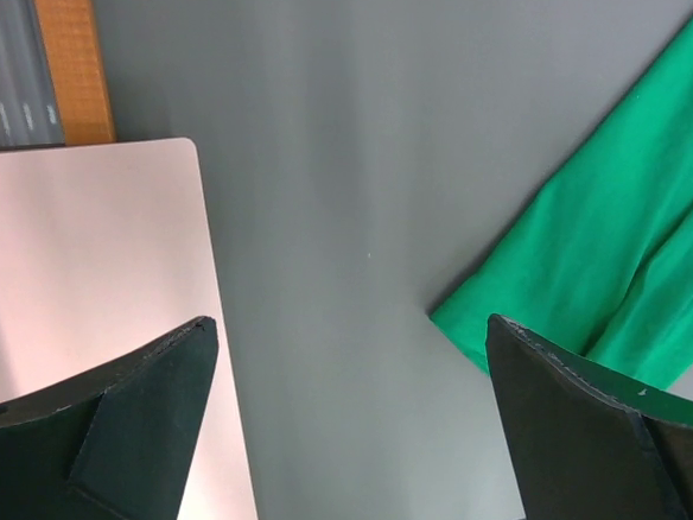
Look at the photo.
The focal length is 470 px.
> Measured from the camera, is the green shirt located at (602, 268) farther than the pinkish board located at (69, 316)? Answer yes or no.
yes
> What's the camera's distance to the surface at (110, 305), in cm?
22.8
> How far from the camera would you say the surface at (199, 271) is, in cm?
23.6
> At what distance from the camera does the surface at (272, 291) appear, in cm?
27.2
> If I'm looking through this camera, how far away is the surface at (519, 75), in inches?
10.4
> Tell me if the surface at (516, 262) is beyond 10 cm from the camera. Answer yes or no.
yes
